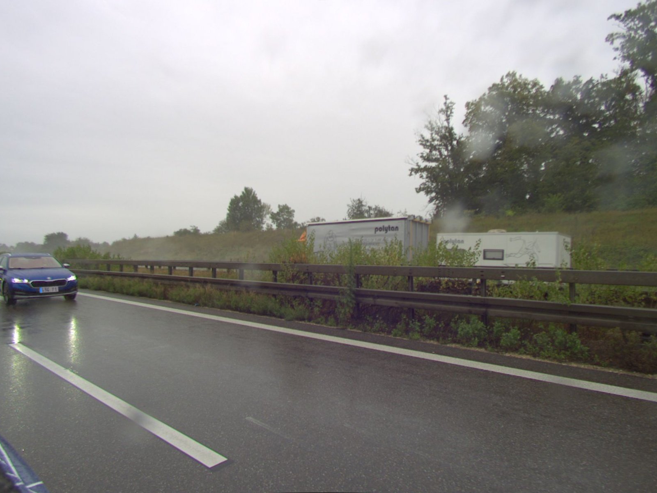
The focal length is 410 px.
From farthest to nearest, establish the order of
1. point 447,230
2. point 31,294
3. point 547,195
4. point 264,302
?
point 547,195 > point 447,230 > point 31,294 > point 264,302

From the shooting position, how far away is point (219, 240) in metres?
64.8

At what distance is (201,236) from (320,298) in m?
66.8

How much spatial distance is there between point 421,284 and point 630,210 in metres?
34.1

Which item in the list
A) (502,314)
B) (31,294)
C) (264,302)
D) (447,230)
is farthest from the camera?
(447,230)

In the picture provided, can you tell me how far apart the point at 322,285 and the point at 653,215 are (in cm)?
3078

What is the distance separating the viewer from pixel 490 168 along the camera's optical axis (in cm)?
5139

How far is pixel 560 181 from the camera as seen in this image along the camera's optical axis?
1605 inches

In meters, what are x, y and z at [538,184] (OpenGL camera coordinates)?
(22.75, 6.52, -44.48)

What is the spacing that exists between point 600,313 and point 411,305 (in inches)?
112

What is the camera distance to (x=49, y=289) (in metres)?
12.1

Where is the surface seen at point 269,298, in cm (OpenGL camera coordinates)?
(-143, -121, -982)

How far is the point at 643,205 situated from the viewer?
33064 mm

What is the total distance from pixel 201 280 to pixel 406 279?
635 centimetres

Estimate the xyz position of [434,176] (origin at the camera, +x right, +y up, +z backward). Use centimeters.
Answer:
(1301, 836, -5054)

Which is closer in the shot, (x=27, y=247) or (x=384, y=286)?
(x=384, y=286)

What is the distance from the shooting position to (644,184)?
1502 inches

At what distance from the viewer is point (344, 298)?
830cm

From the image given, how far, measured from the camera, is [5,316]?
9.73 metres

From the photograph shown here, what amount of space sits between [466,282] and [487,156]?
48118 millimetres

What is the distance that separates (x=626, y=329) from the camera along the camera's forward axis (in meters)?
5.98

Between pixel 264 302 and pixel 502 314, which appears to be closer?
pixel 502 314

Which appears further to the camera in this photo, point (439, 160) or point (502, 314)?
point (439, 160)
